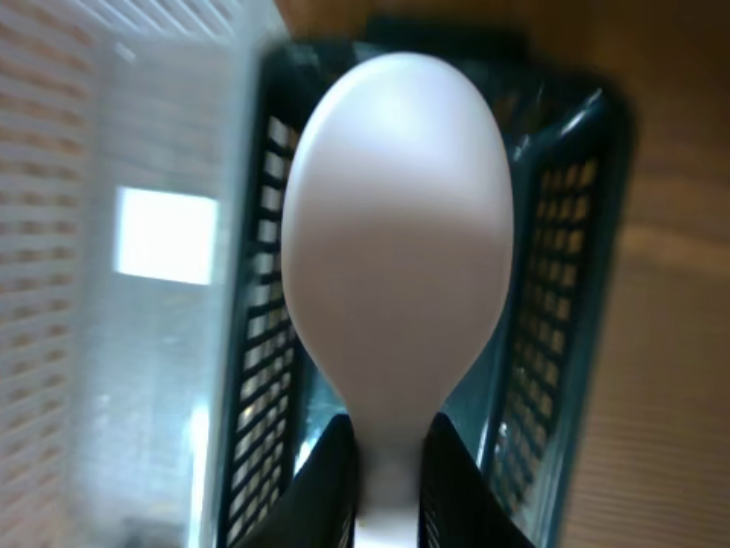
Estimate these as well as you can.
The distance from the camera to the spot at pixel (163, 165) is 260 millimetres.
The straight-line distance between the spot at pixel (28, 113) and the spot at pixel (12, 364) is 113 millimetres.
In the real scene, the spot at pixel (163, 165) and the spot at pixel (666, 461) are separated by 302 millimetres, point to point.
Measured from the camera, the spot at pixel (28, 113) is 219 millimetres away.
